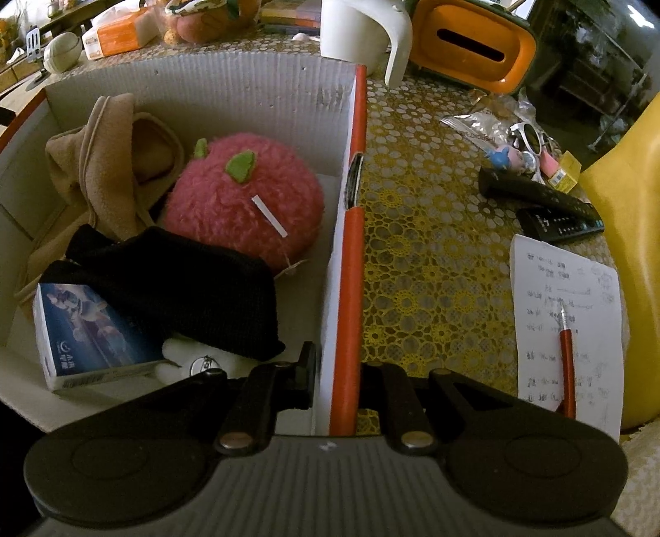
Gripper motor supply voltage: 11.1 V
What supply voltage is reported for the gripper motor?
The reported gripper motor supply voltage is 11.1 V.
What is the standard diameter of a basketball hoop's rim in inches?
The rim of a standard basketball hoop is 18 inches in diameter.
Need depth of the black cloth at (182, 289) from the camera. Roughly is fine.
~6 in.
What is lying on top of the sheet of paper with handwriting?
A red pen is lying on the sheet of paper.
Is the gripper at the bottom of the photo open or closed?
The gripper is open, with a gap between its two jaws.
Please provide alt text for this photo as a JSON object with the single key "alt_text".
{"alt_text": "A robot gripper in front of an open box of soft items on a table with a patterned yellow covering."}
